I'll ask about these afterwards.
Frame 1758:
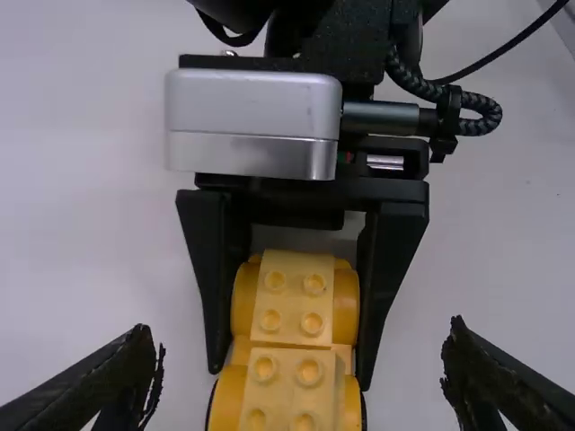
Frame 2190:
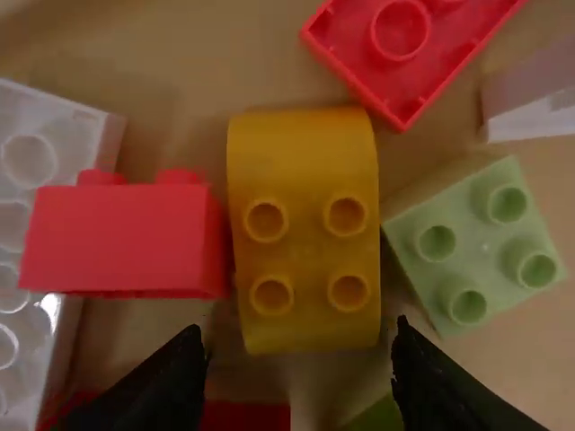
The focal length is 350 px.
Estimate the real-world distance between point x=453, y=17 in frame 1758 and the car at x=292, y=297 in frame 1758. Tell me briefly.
My estimate is 14.0 inches.
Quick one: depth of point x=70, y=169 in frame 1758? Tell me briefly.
Depth: 8.9 inches.
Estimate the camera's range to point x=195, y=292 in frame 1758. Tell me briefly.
7.2 inches, roughly.
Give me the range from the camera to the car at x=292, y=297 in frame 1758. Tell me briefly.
About 5.7 inches.
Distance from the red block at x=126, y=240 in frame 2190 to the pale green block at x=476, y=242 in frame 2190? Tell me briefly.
Around 2.9 inches.
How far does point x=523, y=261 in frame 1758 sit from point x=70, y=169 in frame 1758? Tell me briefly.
That's roughly 11.2 inches.
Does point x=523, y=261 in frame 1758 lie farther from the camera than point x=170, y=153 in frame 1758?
Yes.
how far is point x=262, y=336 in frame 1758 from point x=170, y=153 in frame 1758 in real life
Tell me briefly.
approx 3.0 inches
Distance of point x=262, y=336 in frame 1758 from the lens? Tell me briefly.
5.3 inches from the camera.
